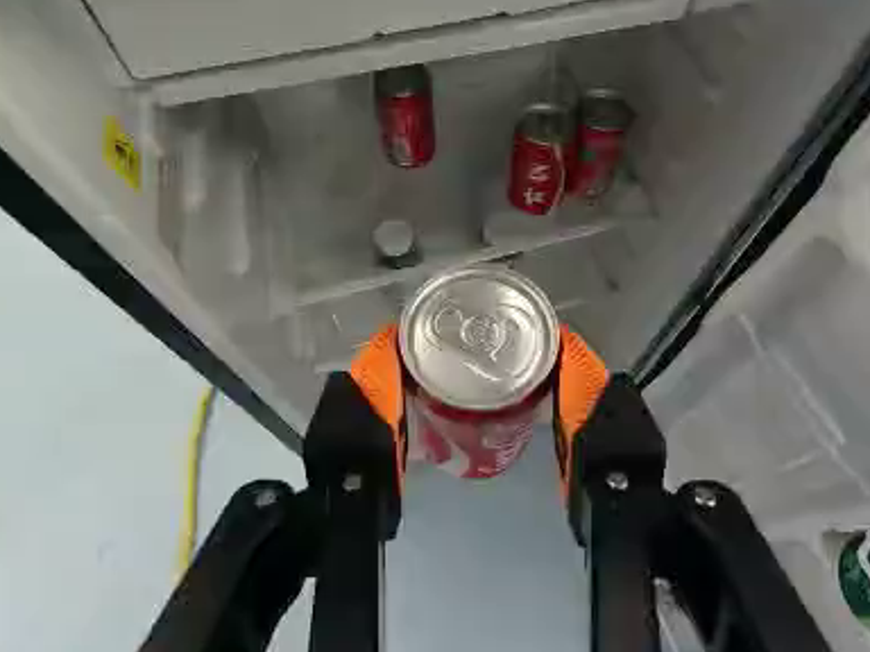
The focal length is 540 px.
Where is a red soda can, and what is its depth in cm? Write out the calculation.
Pixel: (538, 150)
Opposite edges: (533, 214), (544, 103)
Apparent size = √((544 - 533)² + (214 - 103)²) = 112 px
Physical size ≈ 10.6 cm
Depth = focal length × physical size / apparent size = 540 × 10.6 / 112 = 51.1 cm
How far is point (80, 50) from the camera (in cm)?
24.6
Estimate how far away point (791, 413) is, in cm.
36.1
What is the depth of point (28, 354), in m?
0.874
